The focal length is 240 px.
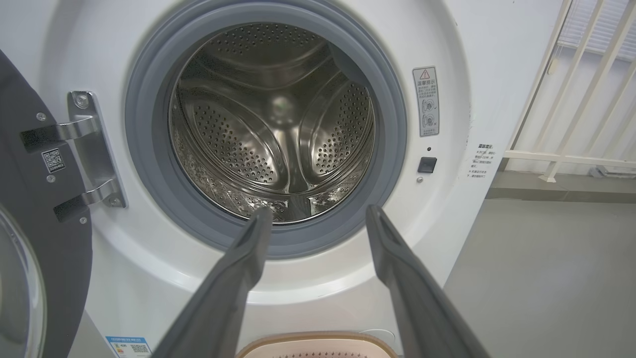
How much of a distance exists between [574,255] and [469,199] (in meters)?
1.209

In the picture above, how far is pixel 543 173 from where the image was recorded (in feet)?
4.559

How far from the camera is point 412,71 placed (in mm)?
265

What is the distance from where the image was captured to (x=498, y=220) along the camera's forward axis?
1.203 m

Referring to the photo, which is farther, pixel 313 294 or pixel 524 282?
pixel 524 282

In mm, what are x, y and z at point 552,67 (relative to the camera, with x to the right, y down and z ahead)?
(1146, -605, 1115)

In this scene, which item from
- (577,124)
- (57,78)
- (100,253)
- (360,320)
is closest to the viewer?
(57,78)

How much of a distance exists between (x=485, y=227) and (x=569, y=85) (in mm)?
863

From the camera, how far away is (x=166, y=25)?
232 mm

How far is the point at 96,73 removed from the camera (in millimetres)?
233

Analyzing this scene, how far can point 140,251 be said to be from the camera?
0.338 meters

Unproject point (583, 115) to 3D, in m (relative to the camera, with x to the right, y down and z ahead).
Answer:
(1.403, -0.398, 1.197)

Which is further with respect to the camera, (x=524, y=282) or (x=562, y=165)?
(x=562, y=165)

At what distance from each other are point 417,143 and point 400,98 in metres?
0.065

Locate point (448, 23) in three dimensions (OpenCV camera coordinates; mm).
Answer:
(127, -165, 229)

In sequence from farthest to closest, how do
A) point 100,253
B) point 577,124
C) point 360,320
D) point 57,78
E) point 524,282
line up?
point 577,124, point 524,282, point 360,320, point 100,253, point 57,78

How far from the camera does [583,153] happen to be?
1324mm

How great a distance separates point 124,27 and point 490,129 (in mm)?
406

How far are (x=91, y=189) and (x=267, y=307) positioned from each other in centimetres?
31.8

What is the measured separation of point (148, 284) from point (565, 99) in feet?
6.110

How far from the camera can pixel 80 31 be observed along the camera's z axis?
8.41 inches

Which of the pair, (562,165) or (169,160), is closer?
(169,160)

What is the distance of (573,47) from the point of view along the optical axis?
1.066 m
